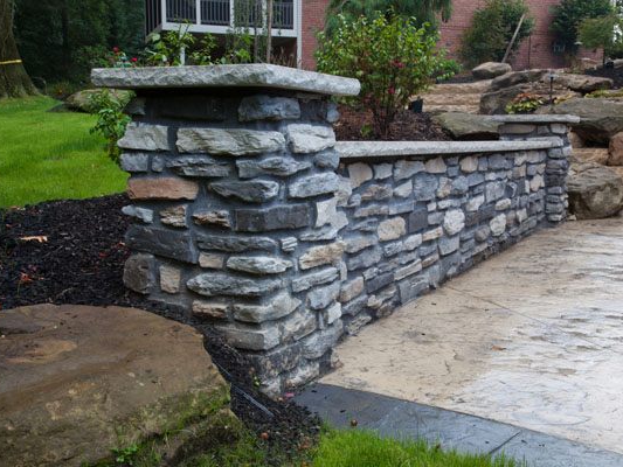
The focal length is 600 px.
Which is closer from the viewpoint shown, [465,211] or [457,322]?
[457,322]

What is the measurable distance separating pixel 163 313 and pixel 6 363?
0.97m

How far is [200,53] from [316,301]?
328 cm

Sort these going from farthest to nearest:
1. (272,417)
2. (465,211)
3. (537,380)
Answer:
(465,211), (537,380), (272,417)

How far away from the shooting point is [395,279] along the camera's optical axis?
4559 millimetres

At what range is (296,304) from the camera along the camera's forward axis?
10.1 feet

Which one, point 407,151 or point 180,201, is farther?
point 407,151

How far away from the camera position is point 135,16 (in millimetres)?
30130

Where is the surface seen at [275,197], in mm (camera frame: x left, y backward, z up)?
(174, -2899, 172)

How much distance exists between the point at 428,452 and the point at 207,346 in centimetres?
113

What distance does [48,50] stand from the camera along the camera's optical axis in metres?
27.0

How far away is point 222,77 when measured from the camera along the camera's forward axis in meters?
2.68

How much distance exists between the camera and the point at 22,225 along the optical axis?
405 centimetres

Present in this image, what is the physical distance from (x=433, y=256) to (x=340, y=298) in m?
1.55

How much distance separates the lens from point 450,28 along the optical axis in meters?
21.3

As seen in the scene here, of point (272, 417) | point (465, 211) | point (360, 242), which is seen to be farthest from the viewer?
point (465, 211)

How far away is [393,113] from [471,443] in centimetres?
537

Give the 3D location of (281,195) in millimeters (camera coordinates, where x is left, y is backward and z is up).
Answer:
(148, -2938, 186)

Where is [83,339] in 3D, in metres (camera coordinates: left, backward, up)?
(0.94, -2.50, -0.44)

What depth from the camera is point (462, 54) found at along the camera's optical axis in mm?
20732

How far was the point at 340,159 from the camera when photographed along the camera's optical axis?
371 cm

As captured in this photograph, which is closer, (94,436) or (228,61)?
(94,436)

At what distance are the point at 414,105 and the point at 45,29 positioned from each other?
2242 cm
